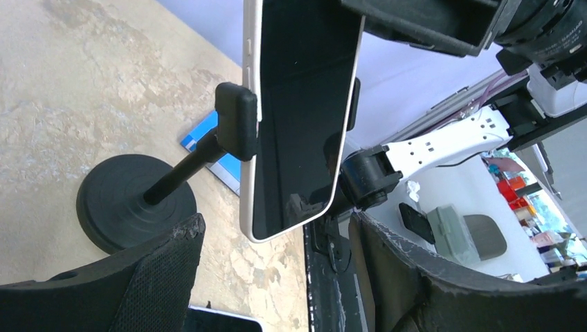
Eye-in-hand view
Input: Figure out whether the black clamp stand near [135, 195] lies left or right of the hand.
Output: The black clamp stand near [135, 195]? left.
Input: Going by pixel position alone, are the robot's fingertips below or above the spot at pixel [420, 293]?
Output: In the camera image, the robot's fingertips are above the spot at pixel [420, 293].
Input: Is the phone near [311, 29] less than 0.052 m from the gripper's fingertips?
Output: no
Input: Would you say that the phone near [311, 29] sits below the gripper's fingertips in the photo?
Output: No.
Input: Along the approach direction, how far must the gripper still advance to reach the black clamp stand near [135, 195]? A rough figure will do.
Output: 4 in in the pointing direction.
